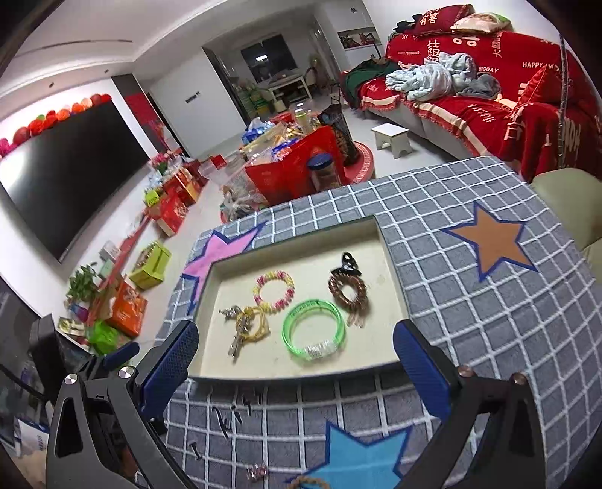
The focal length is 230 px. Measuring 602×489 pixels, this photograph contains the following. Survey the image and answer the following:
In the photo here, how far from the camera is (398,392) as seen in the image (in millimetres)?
188

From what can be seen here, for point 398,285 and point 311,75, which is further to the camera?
point 311,75

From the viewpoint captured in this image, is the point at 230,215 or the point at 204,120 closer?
the point at 230,215

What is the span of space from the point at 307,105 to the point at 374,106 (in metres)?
1.186

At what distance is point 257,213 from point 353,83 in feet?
8.100

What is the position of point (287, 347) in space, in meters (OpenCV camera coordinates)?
(-0.009, 0.108, 0.263)

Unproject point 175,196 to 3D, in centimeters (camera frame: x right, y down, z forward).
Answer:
(-131.1, -66.3, 223.9)

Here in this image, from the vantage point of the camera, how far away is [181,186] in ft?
7.585

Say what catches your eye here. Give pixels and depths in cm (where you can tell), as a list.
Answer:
- cloth (470,320): 19.8 cm
- tray (388,265)

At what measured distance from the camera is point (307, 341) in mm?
267

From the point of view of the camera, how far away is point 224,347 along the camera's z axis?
309mm

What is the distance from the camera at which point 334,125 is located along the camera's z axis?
0.817 m

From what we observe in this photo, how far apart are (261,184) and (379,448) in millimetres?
818

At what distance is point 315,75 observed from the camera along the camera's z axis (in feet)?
13.886

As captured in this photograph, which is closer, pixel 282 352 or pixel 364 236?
pixel 282 352

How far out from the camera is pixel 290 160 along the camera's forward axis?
2.358ft

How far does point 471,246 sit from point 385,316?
0.163 meters

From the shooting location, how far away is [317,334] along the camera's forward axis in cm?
26.9
